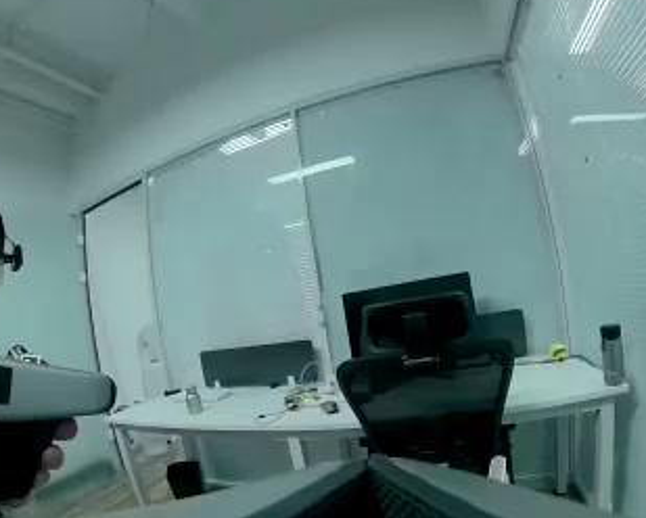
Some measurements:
The spot at pixel (283, 184) is at a depth of 6 ft.
A straight line from the spot at pixel (283, 184) to the spot at pixel (569, 266) would be 5 ft long.
The spot at pixel (88, 431) and the spot at pixel (529, 360) are 11 ft apart.
In camera coordinates, the spot at pixel (126, 53) has a depth of 9 ft.
